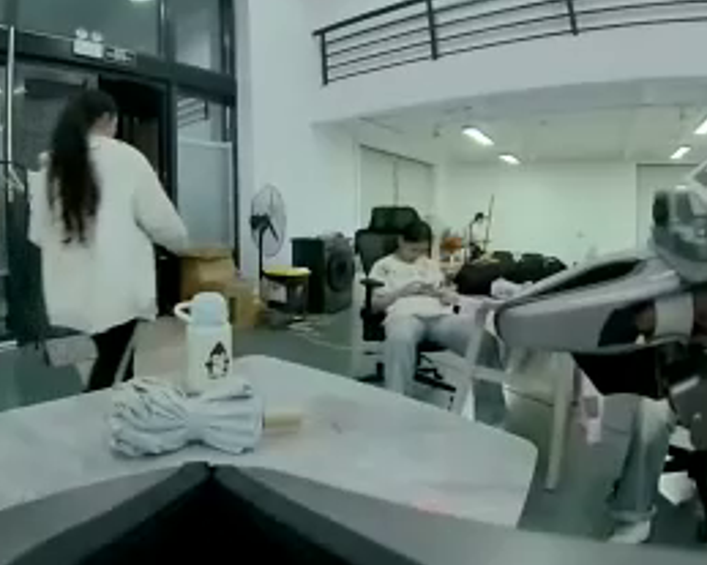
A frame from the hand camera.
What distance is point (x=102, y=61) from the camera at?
That's 2.85 m.

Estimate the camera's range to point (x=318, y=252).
Maybe 4.44 m.

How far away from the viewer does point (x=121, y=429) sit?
Somewhere near 0.45 m.

